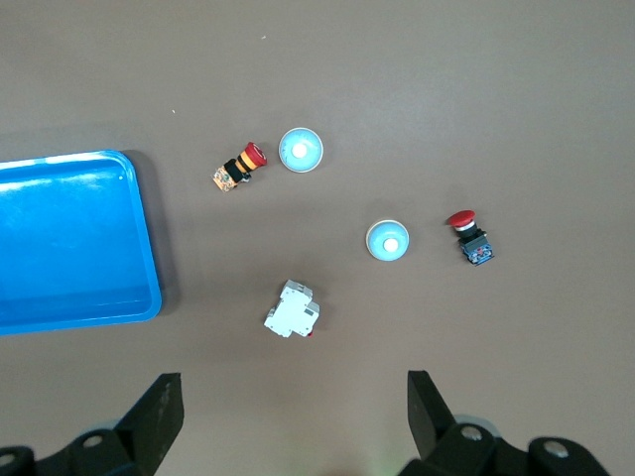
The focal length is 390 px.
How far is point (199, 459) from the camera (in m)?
0.687
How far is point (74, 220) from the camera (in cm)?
59.2
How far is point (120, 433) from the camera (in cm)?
11.3
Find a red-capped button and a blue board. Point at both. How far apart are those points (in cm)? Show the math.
Red-capped button: at (461, 218), depth ≈ 56.0 cm
Blue board: at (77, 263), depth ≈ 60.6 cm
Difference across the image ≈ 59.6 cm
Depth difference = 60.6 - 56.0 = 4.6 cm
Straight-line distance = √(difference across the image² + depth difference²) = √(59.6² + 4.6²) = 59.8 cm
